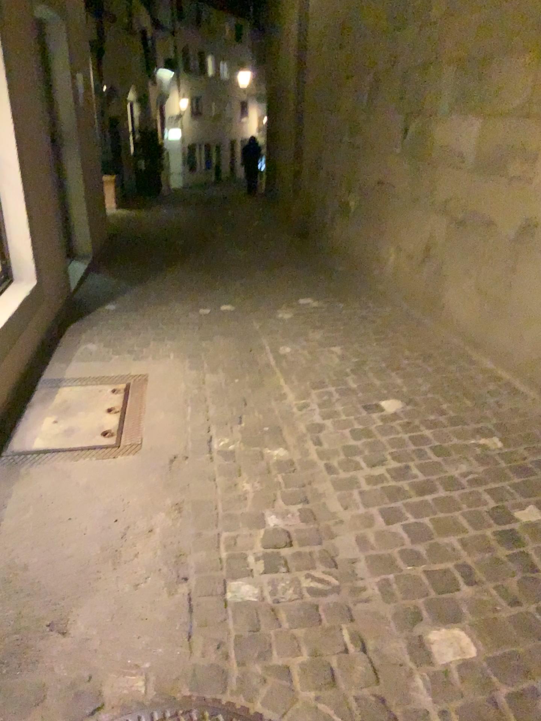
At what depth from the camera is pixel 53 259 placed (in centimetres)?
387

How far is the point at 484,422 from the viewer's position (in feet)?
8.81

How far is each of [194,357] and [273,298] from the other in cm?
128

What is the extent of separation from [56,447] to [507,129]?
9.01 ft

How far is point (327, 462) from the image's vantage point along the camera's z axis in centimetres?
246

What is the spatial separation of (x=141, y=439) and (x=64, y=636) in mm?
1047

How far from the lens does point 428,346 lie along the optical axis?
3600mm

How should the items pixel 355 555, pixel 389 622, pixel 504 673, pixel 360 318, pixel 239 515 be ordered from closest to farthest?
pixel 504 673, pixel 389 622, pixel 355 555, pixel 239 515, pixel 360 318

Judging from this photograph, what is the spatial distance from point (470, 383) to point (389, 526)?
1270mm

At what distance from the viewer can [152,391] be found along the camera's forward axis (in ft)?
10.0

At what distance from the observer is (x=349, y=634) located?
1653 mm

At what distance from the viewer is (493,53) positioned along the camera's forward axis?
3.30 m

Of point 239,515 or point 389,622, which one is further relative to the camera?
point 239,515

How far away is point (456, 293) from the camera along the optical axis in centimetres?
376

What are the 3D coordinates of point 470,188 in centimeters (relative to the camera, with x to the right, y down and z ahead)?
(120, -98, 355)

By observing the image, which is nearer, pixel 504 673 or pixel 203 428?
pixel 504 673

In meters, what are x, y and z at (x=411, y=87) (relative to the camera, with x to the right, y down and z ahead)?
(1.05, -1.96, 4.41)

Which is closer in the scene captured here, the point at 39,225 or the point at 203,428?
the point at 203,428

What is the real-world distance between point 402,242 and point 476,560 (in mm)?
3104

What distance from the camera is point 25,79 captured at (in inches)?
130

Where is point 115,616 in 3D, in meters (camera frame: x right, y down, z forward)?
(-0.44, 0.75, 1.69)

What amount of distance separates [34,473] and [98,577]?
0.69 metres

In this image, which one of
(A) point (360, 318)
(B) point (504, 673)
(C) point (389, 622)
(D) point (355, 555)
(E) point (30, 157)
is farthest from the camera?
(A) point (360, 318)
